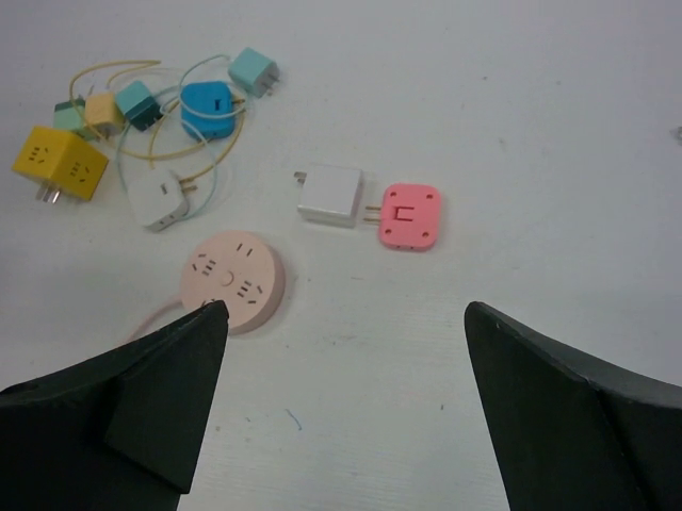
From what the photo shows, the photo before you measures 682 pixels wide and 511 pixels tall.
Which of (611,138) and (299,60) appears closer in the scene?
(611,138)

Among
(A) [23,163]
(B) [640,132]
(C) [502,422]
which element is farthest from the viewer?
(A) [23,163]

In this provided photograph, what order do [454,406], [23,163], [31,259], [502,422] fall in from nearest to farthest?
[502,422] → [454,406] → [23,163] → [31,259]

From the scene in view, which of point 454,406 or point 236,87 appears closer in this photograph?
point 454,406

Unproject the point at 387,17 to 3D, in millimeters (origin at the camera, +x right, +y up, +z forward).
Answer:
(46, 296, 502)

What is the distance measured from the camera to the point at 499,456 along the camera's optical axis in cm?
11.8

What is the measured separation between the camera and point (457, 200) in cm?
42.0

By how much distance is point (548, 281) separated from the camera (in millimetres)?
382

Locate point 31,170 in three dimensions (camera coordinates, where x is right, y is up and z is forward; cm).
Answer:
(-34.5, 9.9, 45.0)

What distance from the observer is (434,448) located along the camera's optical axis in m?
0.358

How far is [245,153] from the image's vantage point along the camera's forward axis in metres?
0.480

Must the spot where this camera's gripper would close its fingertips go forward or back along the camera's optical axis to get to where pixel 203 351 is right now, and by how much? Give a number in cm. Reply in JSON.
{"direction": "back", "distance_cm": 2.4}

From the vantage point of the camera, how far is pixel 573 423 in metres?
0.079

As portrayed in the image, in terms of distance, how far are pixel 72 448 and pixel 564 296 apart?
0.391 metres

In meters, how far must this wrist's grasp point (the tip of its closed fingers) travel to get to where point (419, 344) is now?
0.252

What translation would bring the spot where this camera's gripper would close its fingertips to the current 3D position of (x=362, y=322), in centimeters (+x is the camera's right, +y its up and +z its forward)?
(1.4, -3.9, 25.2)

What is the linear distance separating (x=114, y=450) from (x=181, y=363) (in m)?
0.032

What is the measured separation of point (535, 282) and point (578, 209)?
8.5 centimetres

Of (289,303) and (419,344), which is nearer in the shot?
(419,344)

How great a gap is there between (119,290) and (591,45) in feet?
1.891

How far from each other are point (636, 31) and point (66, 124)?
65.8 centimetres

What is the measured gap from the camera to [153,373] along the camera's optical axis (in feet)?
0.309

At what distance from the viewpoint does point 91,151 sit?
484mm

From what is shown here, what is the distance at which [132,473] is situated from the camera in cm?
8.5

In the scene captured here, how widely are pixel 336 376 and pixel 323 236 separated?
0.140 meters

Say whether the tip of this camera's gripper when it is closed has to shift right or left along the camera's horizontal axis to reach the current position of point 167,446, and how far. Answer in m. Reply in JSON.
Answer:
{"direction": "left", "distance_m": 0.043}

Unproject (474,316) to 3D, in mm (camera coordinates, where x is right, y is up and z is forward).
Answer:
(42, -18, 141)
